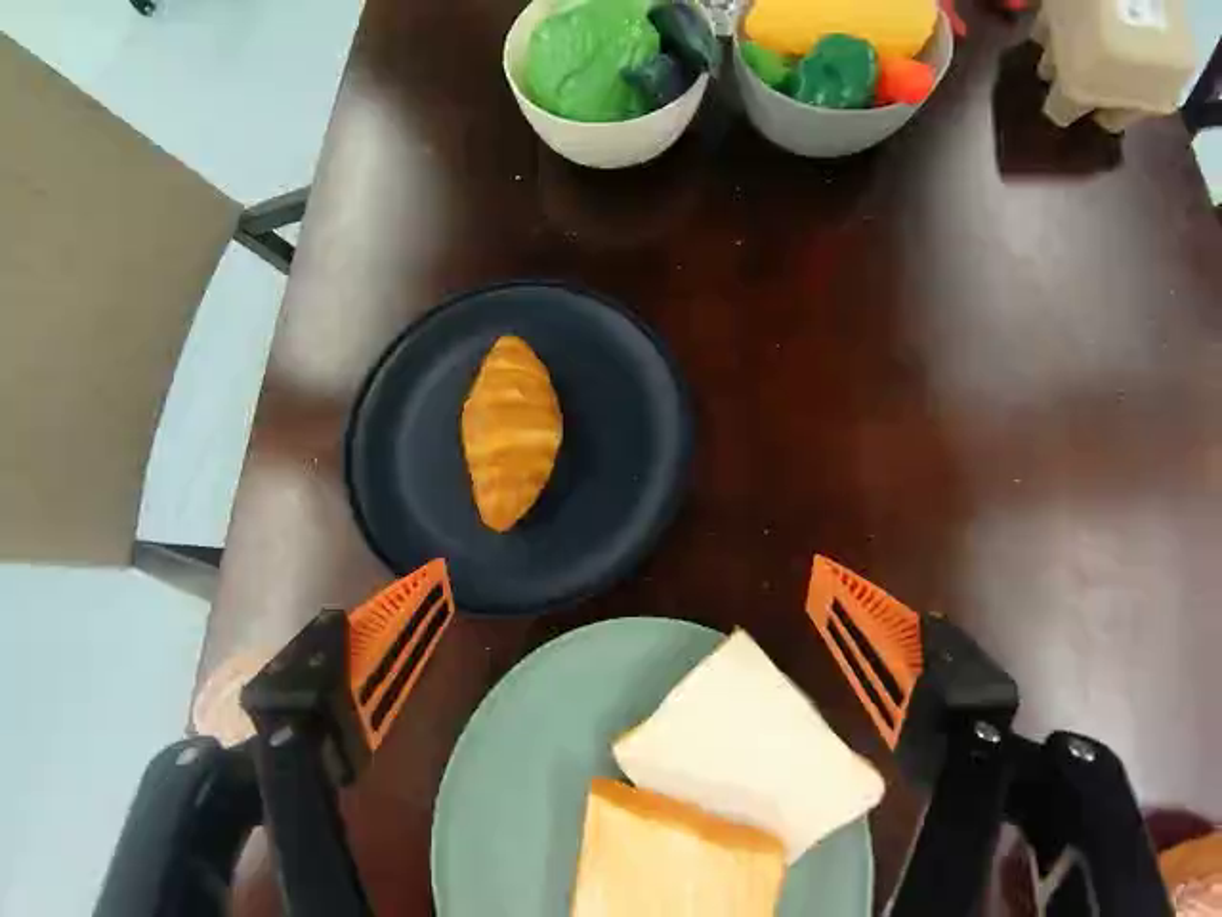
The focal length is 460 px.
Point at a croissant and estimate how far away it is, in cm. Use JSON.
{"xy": [512, 432], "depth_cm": 30.1}
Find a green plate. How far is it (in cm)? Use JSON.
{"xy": [501, 791], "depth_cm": 28.6}
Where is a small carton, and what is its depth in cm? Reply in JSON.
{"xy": [1112, 63], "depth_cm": 32.8}
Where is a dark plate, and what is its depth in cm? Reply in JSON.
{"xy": [629, 505], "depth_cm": 32.6}
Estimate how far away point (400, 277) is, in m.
0.390
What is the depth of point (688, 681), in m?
0.275
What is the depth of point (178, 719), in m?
1.030
